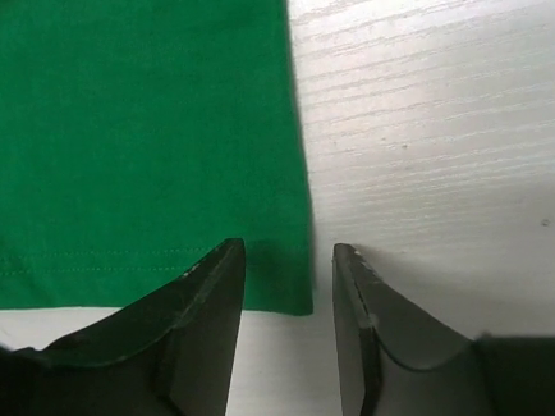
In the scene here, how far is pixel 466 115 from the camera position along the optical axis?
0.423 ft

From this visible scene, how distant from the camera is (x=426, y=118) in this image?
13.3 cm

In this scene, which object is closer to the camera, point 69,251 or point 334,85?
point 334,85

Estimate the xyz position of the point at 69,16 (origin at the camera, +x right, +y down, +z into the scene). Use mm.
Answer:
(-67, -62, 165)

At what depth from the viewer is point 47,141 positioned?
0.596ft

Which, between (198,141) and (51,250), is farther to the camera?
(51,250)

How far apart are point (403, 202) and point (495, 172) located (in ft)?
0.09

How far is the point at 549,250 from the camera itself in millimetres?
128

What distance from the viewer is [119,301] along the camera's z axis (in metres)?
0.19

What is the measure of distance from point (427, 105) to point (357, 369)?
80 millimetres

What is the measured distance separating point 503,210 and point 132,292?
0.13 metres

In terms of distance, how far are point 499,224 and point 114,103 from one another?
0.12 m

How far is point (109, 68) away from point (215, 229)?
0.06 metres

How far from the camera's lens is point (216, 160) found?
0.16m

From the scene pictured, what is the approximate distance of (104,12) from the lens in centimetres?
15.9

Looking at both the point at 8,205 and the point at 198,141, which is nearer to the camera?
the point at 198,141

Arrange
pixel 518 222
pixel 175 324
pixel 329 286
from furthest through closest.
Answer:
pixel 329 286 > pixel 518 222 > pixel 175 324

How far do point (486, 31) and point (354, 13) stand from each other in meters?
0.04

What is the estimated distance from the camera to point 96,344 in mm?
78

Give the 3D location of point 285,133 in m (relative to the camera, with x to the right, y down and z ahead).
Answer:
(0.003, -0.022, 0.149)

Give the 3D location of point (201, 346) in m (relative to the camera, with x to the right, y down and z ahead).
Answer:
(-0.014, 0.025, 0.093)

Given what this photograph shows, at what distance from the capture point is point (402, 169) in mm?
138

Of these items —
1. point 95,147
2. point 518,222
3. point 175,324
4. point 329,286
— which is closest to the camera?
point 175,324
